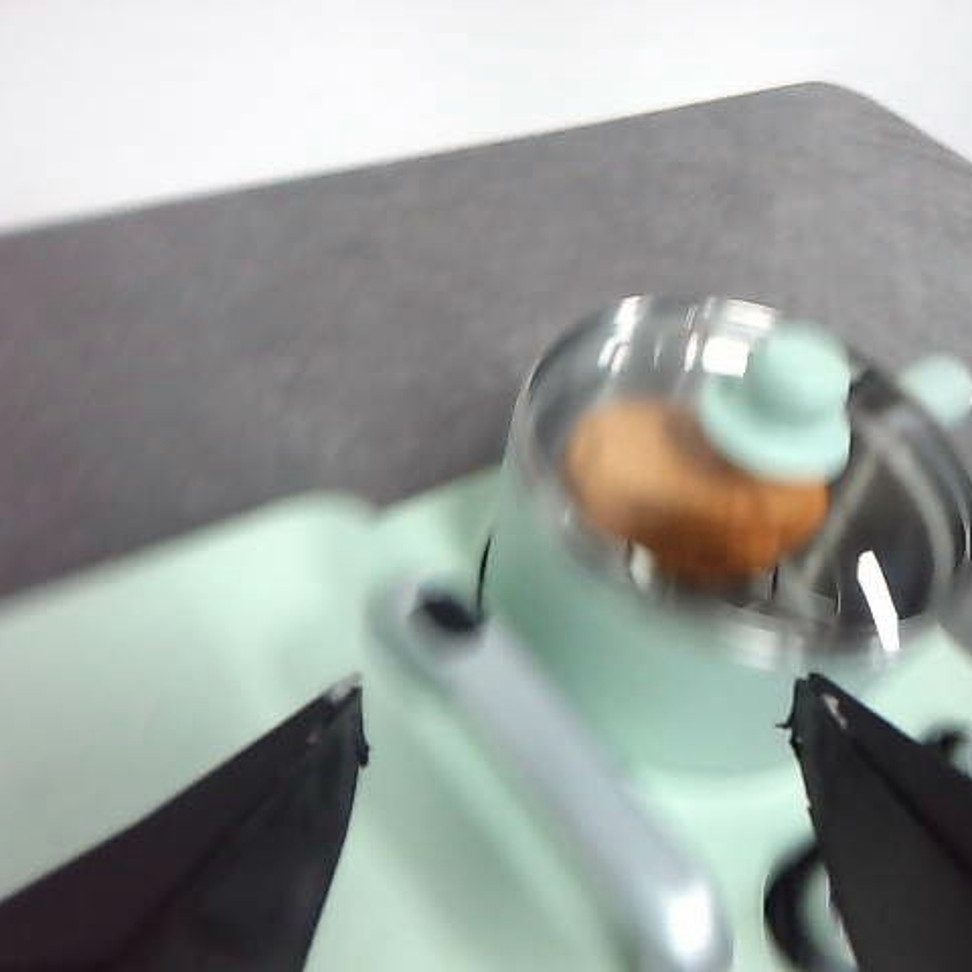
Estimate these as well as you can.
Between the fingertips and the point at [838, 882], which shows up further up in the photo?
The fingertips.
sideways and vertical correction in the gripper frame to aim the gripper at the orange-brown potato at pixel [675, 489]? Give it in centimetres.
Right 3.0 cm / down 3.6 cm.
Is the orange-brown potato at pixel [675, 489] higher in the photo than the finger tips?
Yes.
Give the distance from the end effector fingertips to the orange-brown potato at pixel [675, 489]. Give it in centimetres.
Roughly 18.4 cm.
